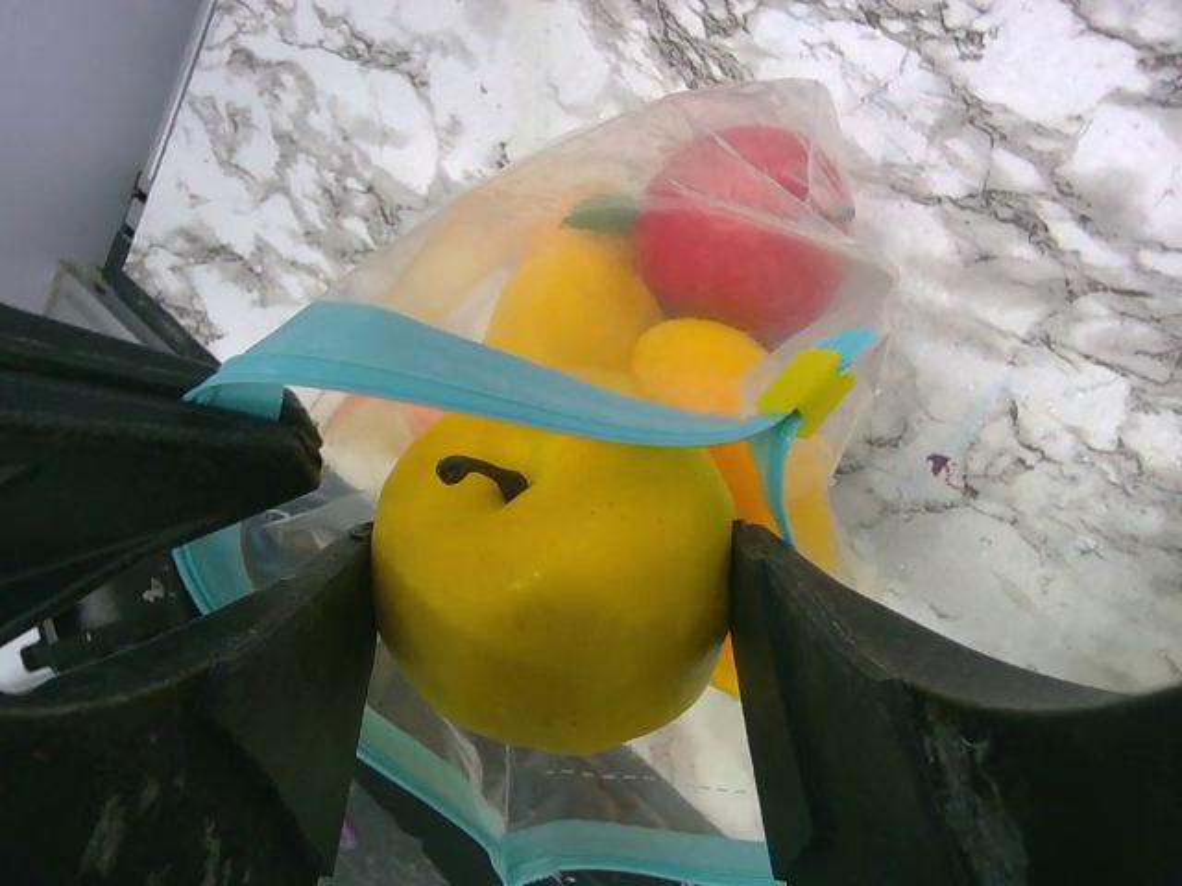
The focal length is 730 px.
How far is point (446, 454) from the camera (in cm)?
13.7
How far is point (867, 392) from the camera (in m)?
0.301
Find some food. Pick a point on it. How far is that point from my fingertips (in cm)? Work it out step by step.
Where the fingertips would meet: pixel (568, 543), depth ≈ 14.9 cm
Food: pixel (551, 567), depth ≈ 11.7 cm
Ahead = object depth - fingertip depth = 11.7 - 14.9 = -3.2 cm
Right of the fingertips ≈ -0.1 cm
Down from the fingertips ≈ 0.0 cm
Straight-line distance = sqrt(ahead^2 + right^2 + down^2) = sqrt((-3.2)^2 + (-0.1)^2 + 0.0^2) = 3.2 cm
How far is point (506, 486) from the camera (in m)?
0.130
